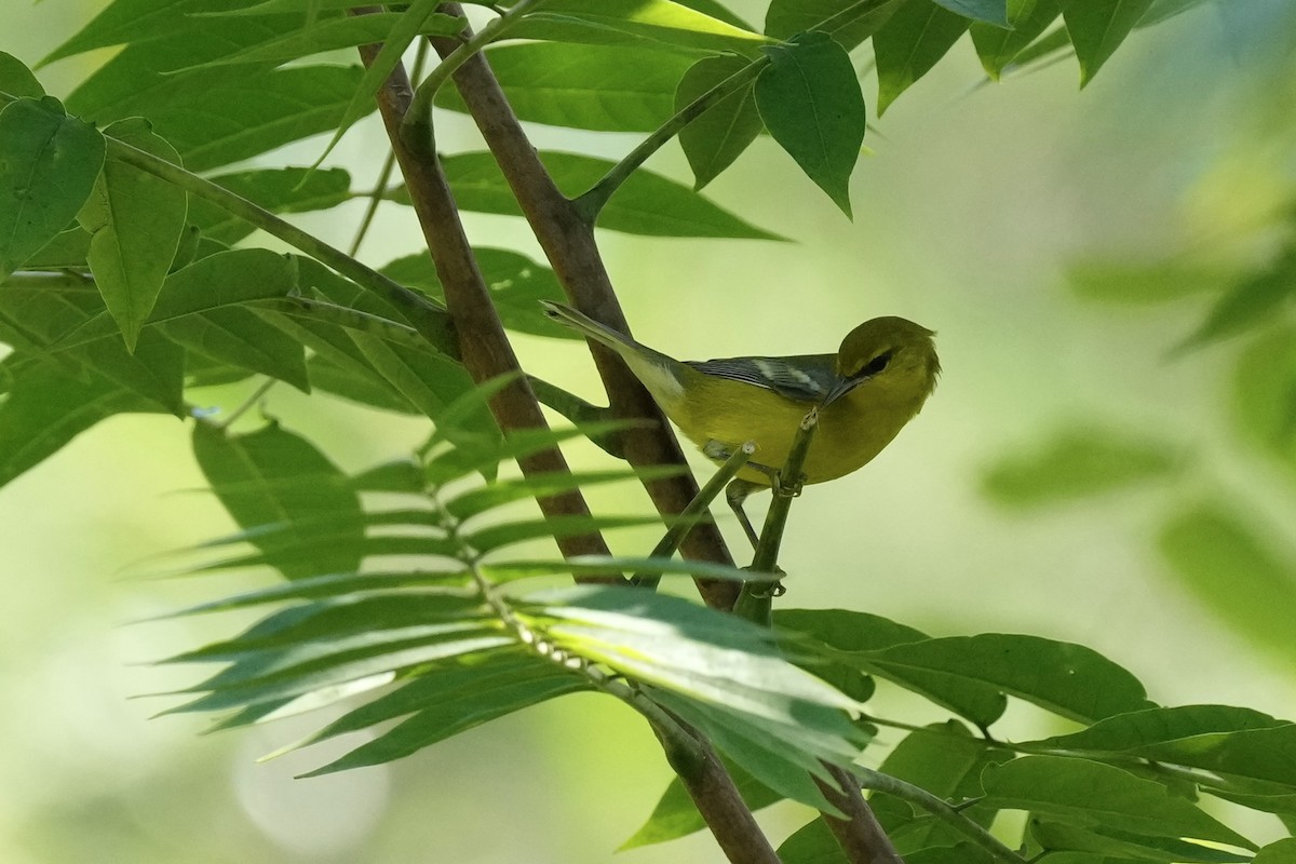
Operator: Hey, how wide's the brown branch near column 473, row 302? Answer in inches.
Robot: approx. 0.5 in
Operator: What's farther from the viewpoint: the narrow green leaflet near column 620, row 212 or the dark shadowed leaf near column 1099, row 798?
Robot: the narrow green leaflet
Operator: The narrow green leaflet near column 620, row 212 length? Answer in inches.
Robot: approx. 5.1 in
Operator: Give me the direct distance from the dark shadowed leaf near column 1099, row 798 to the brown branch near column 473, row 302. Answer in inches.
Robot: approx. 8.3 in
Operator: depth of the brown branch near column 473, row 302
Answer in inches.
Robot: approx. 21.3 in
